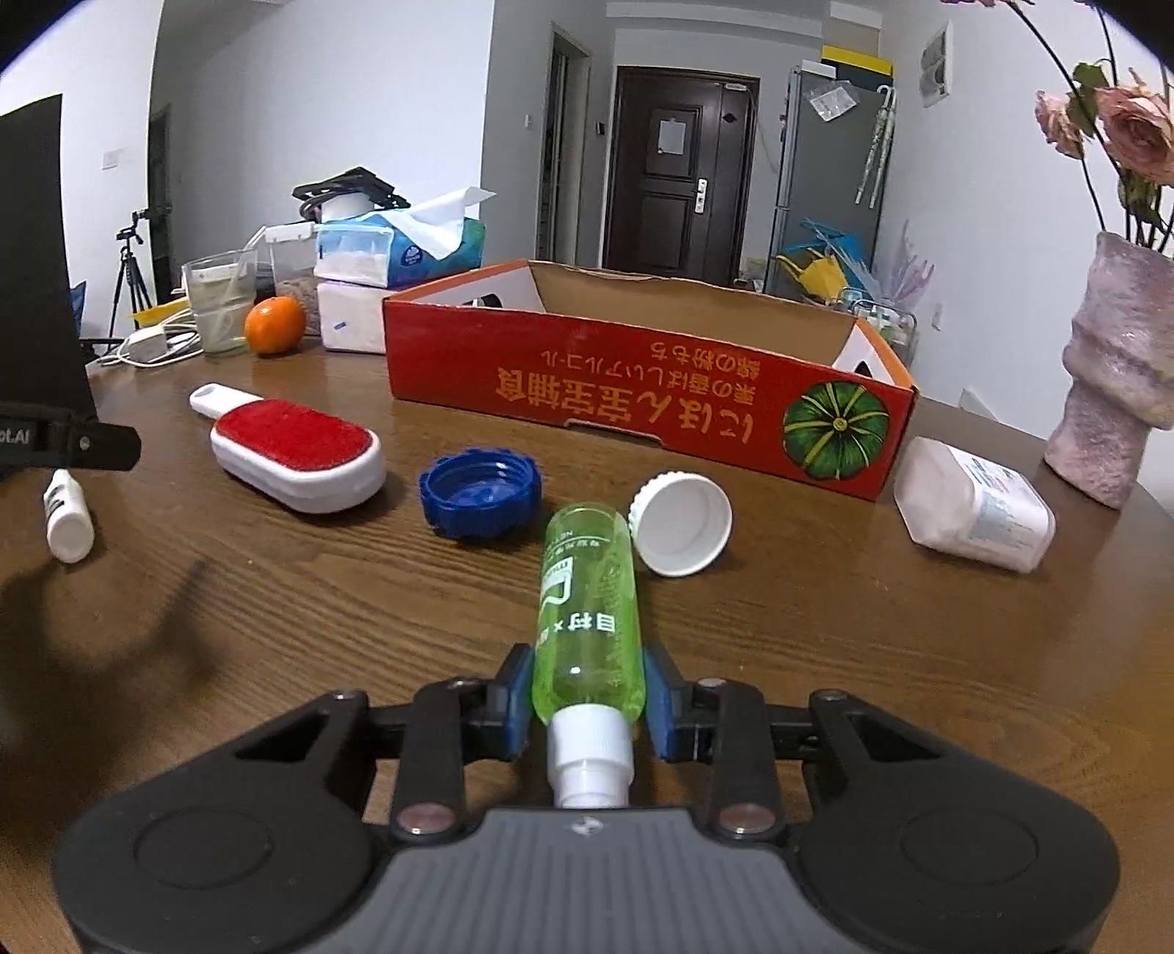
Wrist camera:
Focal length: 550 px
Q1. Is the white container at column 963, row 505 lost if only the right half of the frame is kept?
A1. no

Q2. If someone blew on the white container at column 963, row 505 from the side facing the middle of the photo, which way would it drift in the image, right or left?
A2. right

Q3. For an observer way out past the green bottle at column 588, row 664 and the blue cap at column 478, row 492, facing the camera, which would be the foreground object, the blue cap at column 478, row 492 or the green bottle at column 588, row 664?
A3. the blue cap

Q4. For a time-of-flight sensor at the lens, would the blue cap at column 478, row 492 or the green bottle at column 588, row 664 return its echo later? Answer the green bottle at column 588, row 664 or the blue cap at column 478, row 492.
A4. the blue cap

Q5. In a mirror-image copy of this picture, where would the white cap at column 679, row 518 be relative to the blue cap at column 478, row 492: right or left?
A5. left

